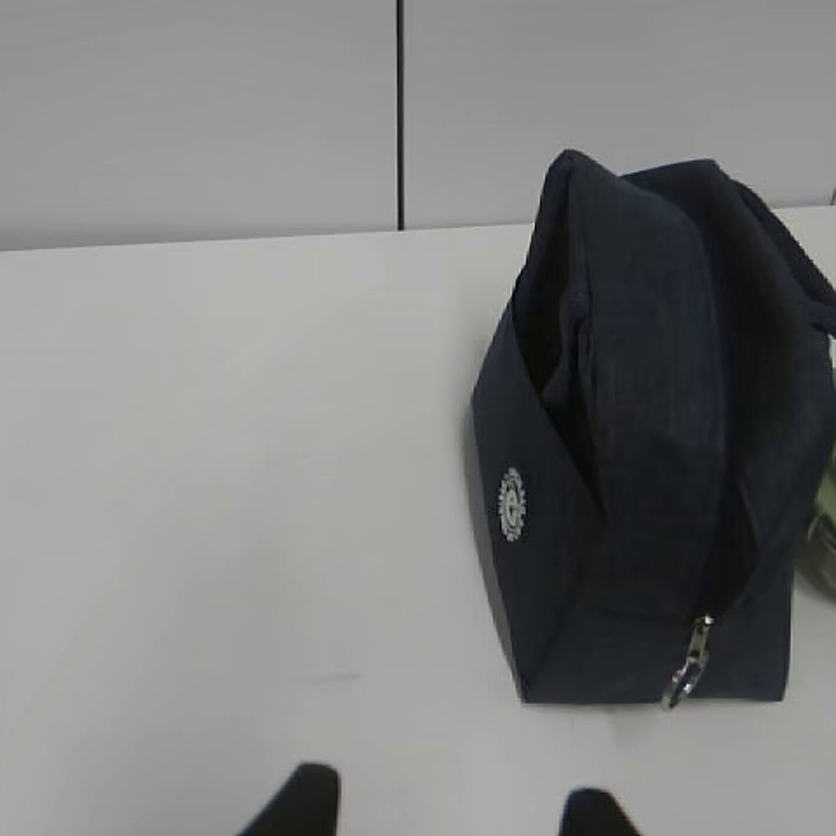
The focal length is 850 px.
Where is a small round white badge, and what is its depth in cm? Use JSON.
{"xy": [511, 497], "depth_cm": 40.6}
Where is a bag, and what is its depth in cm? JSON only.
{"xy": [653, 408], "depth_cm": 32.4}
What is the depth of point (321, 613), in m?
0.422
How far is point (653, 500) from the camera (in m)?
0.328
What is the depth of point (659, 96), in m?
0.681
